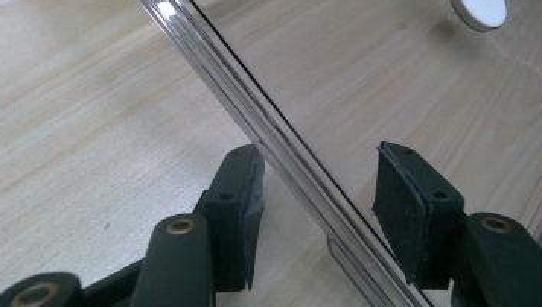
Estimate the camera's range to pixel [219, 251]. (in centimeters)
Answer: Roughly 7.2 centimeters from the viewpoint.
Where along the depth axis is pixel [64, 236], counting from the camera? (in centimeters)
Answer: Looks like 10.8 centimeters.
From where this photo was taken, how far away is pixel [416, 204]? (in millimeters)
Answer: It's roughly 72 millimeters from the lens.
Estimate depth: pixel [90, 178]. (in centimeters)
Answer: That's 11.6 centimeters.
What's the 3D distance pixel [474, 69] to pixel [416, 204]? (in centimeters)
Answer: Estimated: 14.9 centimeters.
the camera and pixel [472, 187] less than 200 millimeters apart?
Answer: Yes.
